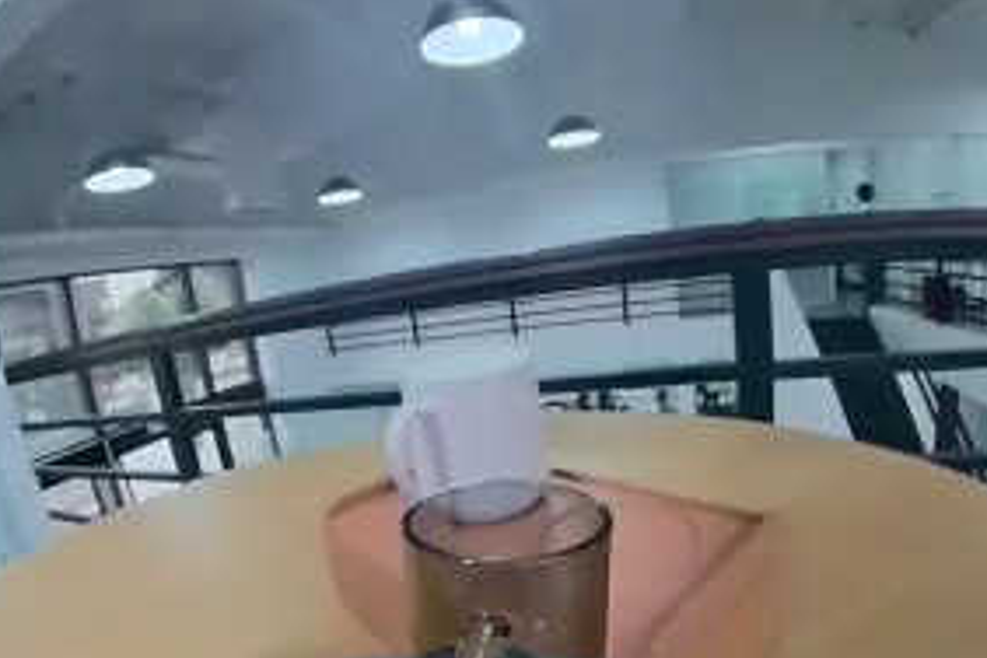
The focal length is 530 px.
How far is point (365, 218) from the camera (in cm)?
661.1
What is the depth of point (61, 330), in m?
4.397
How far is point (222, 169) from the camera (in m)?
3.992
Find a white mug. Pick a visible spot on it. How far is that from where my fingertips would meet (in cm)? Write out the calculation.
Where the fingertips would meet: pixel (451, 650), depth ≈ 10.7 cm
White mug: pixel (477, 439), depth ≈ 28.4 cm
Ahead = object depth − fingertip depth = 28.4 − 10.7 = 17.7 cm
Right of the fingertips ≈ 0.3 cm
Down from the fingertips ≈ -3.3 cm
Total distance = √(ahead² + right² + down²) = √(17.7² + 0.3² + (-3.3)²) = 18.0 cm
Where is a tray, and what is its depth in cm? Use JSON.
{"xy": [726, 558], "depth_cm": 21.5}
